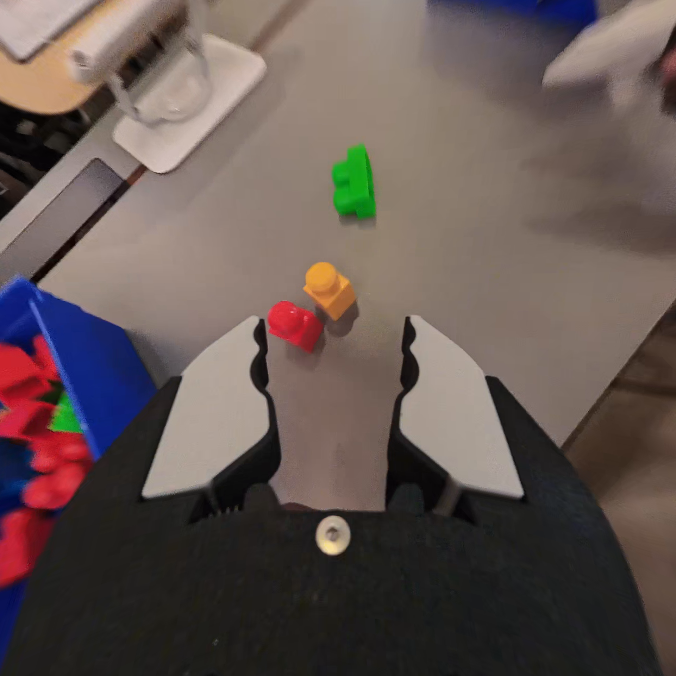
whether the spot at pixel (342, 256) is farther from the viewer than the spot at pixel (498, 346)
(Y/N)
Y
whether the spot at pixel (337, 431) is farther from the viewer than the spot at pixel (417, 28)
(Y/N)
N
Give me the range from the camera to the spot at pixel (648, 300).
I'd say 22.5 cm.
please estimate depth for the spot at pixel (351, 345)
Looks like 27.1 cm.
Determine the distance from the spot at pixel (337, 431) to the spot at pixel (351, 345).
It's about 7.9 cm.
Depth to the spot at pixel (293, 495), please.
It's 24.5 cm away.
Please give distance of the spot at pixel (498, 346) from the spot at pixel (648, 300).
Looks like 11.7 cm.
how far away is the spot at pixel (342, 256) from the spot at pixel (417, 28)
I'd say 32.3 cm.
